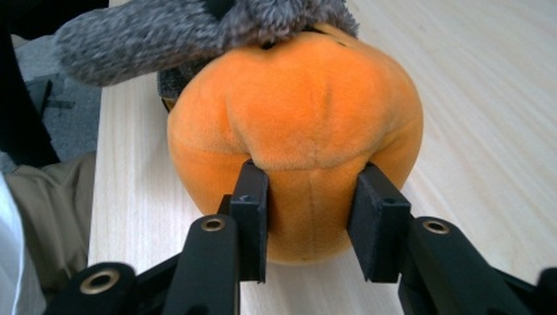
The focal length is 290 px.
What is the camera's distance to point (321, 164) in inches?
3.26

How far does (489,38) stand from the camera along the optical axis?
322mm

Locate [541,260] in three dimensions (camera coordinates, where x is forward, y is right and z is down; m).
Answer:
(0.174, 0.162, 0.063)

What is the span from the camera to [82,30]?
0.127 m

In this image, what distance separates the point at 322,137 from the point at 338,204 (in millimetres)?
22

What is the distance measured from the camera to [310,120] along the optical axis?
0.081 metres

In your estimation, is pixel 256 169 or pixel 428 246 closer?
pixel 428 246

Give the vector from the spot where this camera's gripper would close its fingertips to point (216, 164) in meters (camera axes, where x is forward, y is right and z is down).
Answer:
(-0.018, -0.029, -0.004)

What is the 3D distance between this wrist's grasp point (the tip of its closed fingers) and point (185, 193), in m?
0.109

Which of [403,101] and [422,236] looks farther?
[403,101]

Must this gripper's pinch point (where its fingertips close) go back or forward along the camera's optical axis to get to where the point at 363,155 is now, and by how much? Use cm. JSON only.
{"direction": "back", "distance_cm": 2.7}

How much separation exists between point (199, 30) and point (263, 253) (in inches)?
3.61

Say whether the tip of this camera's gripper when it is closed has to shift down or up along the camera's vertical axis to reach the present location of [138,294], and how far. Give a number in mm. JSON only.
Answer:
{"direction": "down", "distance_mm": 21}

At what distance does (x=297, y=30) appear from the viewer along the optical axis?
0.294 feet

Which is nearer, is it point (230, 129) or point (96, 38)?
point (230, 129)

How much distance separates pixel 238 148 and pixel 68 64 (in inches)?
4.06

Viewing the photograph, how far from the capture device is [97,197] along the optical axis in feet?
0.621

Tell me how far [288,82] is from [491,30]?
0.375 metres

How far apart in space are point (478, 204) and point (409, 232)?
16.5 centimetres

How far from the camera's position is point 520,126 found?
0.242m

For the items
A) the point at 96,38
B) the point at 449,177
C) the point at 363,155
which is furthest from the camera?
the point at 449,177

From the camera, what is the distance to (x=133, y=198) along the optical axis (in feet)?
0.623

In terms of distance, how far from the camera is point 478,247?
0.584 feet

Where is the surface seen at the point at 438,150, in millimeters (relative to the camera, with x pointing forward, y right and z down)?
(223, 125, -6)

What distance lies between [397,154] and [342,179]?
0.097 ft

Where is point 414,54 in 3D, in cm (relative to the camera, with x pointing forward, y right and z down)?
(29.9, 14.3, -10.8)

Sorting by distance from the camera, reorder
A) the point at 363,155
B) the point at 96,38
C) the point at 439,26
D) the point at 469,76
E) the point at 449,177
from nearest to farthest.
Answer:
the point at 363,155 → the point at 96,38 → the point at 449,177 → the point at 469,76 → the point at 439,26
